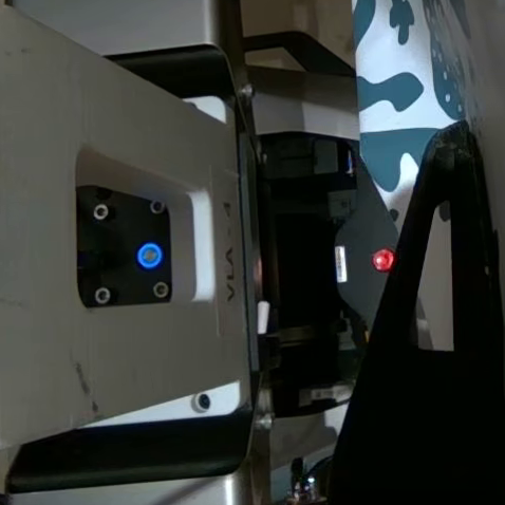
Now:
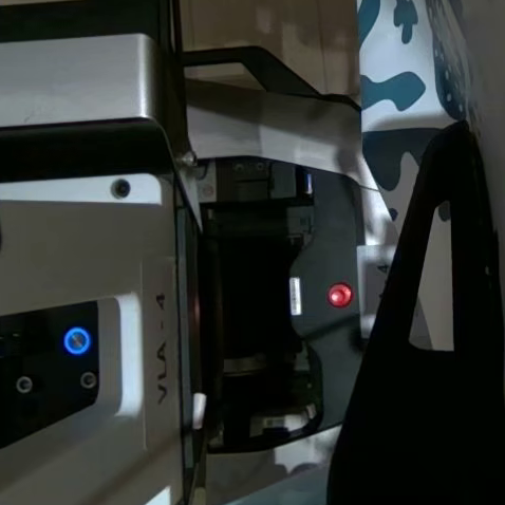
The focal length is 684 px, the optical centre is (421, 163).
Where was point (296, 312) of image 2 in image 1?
[342, 279]
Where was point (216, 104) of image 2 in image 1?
[262, 84]
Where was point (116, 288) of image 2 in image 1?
[191, 182]
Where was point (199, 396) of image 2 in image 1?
[262, 308]
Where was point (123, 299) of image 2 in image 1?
[196, 197]
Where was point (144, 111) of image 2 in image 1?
[209, 39]
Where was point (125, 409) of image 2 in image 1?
[200, 295]
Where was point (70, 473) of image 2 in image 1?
[160, 323]
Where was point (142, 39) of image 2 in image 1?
out of view
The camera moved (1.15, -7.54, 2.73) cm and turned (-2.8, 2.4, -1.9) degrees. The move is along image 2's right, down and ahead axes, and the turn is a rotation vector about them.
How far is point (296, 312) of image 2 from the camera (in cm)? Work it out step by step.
Match in image 1: (342, 279)
Lens distortion: small
With the camera's turn undone = (342, 279) rotated by (2.8, -2.4, 1.9) degrees = (310, 242)
Parallax in y = 242 − 312 = -70 px
Pixels from centre = 242 − 163 = 79 px
Depth = (focal length × move down − pixels from centre × move ahead) / parallax = (684 × (-7.54) − 79 × 2.73) / (-70) = (-5157.36 − 215.67) / (-70) = -5373.03 / (-70) = 76.8 cm
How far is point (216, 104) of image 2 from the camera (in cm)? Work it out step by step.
Match in image 1: (262, 84)
Lens distortion: small
With the camera's turn undone = (262, 84) rotated by (2.8, -2.4, 1.9) degrees = (234, 43)
Parallax in y = 43 − 104 = -61 px
Pixels from centre = 43 − 163 = -120 px
Depth = (focal length × move down − pixels from centre × move ahead) / parallax = (684 × (-7.54) − (-120) × 2.73) / (-61) = (-5157.36 − (-327.6)) / (-61) = -4829.76 / (-61) = 79.2 cm
